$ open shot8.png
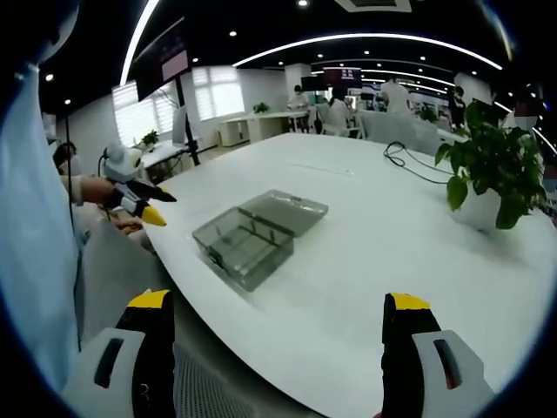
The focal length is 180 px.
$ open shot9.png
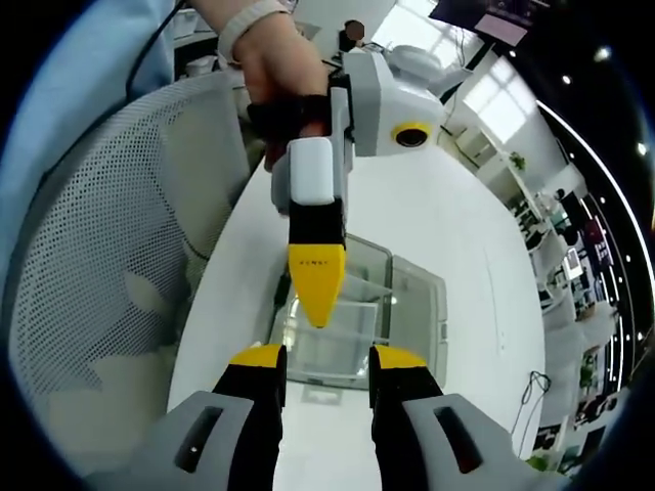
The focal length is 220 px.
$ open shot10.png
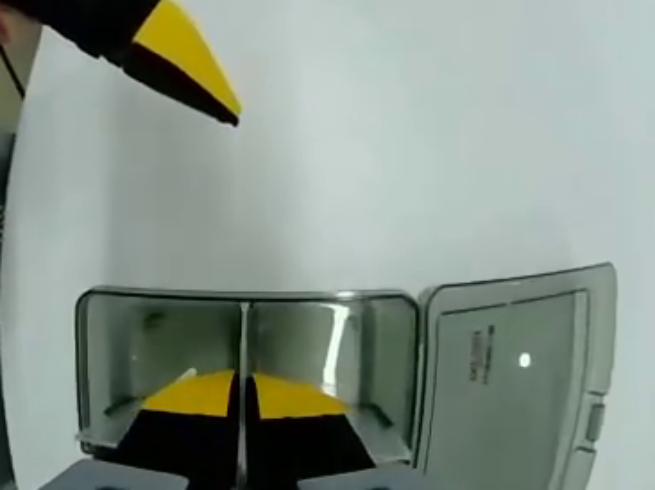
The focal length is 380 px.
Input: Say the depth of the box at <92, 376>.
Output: 11.0cm
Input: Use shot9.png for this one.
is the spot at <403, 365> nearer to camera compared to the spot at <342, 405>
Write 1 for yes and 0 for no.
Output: 1
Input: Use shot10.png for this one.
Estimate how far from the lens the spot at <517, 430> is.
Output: 14.2cm
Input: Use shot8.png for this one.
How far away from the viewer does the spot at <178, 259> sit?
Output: 33.3cm
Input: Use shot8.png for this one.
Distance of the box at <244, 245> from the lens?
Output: 35.2cm
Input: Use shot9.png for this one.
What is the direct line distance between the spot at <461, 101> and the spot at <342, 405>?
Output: 512.0cm
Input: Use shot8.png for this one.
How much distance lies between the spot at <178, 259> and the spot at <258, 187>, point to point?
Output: 32.6cm
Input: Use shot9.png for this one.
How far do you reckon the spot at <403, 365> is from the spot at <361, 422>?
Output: 18.3cm
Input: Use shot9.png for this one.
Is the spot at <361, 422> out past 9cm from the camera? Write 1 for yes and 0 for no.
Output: 1
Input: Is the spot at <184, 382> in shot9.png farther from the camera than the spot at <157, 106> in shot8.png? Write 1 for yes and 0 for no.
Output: 0
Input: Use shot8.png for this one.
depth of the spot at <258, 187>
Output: 56.6cm
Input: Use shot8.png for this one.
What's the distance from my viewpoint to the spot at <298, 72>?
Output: 436.0cm
